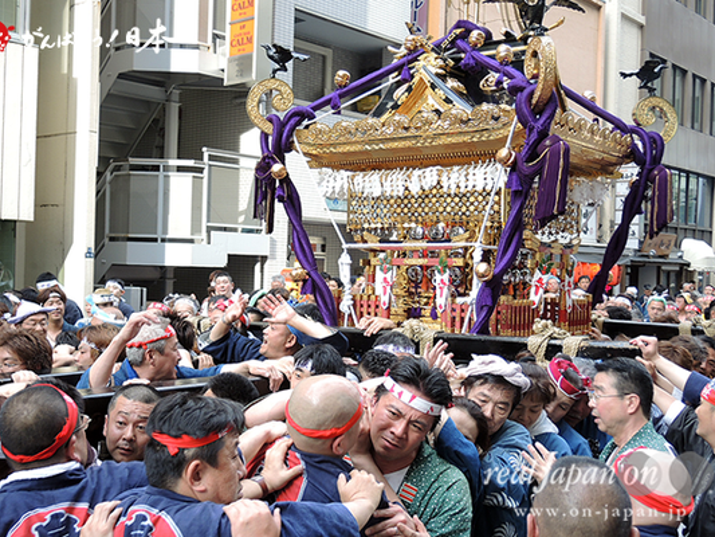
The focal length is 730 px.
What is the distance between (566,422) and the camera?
157 inches

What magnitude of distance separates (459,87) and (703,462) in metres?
4.77

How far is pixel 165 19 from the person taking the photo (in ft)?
40.2

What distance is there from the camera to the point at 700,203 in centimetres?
2608

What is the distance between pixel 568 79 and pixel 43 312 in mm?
16893

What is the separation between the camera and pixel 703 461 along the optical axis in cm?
320

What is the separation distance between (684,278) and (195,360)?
23.7m

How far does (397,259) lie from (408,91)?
65.3 inches

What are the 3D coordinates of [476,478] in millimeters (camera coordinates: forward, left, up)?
(2924, -475, -836)

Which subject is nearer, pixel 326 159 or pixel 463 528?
pixel 463 528

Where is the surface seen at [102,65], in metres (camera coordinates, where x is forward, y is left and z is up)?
(12.66, 4.44, 3.54)

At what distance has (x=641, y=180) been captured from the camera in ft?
25.3

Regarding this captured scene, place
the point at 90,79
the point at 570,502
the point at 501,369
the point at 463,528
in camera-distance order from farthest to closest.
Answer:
the point at 90,79, the point at 501,369, the point at 463,528, the point at 570,502

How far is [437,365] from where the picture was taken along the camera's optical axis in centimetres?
370

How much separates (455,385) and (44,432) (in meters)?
2.17

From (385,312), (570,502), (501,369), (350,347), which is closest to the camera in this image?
(570,502)

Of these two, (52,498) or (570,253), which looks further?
(570,253)

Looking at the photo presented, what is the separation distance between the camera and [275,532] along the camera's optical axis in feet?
6.68

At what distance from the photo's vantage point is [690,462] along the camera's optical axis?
10.6 ft

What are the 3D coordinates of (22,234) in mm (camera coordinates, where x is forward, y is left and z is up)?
(11427, 5282, 539)

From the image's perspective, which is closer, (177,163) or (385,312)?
(385,312)

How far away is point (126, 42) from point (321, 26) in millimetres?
4771

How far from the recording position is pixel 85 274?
36.7 ft
